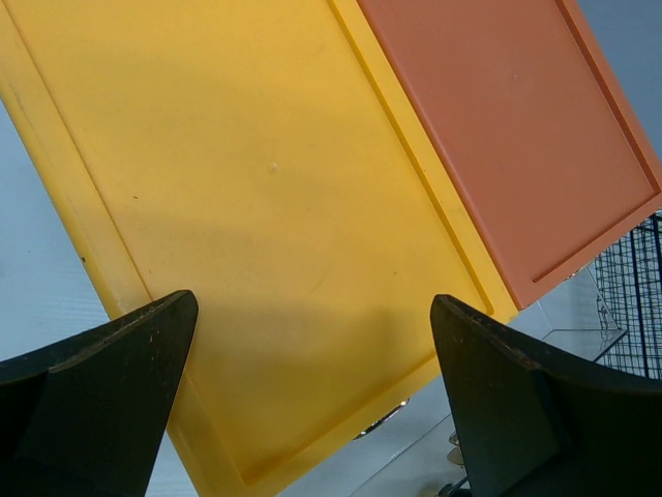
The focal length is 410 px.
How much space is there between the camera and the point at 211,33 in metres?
0.172

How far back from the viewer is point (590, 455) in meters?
0.062

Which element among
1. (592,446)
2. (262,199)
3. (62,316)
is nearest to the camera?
(592,446)

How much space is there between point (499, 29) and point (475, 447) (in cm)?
23.6

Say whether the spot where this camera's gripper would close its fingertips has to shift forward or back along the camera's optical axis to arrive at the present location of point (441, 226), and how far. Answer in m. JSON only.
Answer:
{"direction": "forward", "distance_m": 0.046}

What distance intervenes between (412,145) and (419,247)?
50 millimetres

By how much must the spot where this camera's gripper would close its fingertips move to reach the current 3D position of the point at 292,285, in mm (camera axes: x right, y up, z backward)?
(-8, 5, -15)

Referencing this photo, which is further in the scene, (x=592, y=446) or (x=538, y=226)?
(x=538, y=226)

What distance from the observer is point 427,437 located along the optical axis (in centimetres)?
42.0

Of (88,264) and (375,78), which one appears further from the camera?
(375,78)

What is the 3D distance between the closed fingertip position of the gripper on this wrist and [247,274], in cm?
2.9

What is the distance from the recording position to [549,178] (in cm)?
22.7

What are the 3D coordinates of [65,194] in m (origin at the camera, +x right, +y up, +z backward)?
(-0.091, 0.021, -0.140)

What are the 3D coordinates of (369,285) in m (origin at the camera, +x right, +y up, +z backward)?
(0.019, -0.013, -0.176)

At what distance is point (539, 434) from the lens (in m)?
0.076

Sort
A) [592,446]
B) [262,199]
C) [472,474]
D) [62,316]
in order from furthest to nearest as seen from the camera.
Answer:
1. [62,316]
2. [262,199]
3. [472,474]
4. [592,446]

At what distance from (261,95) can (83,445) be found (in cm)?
14.4

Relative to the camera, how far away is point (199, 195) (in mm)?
158

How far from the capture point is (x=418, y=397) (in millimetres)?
426

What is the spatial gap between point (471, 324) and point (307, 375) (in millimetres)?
73

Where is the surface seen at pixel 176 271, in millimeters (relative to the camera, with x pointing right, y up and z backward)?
(-56, -6, -150)

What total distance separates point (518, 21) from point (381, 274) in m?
0.192

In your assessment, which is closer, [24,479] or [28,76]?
[24,479]

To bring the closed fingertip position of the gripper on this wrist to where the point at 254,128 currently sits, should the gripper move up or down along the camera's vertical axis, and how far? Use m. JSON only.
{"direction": "up", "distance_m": 0.070}

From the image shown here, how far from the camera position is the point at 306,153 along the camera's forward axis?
0.177 metres

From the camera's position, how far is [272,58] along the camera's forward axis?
18.0 cm

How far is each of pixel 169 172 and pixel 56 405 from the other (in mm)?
101
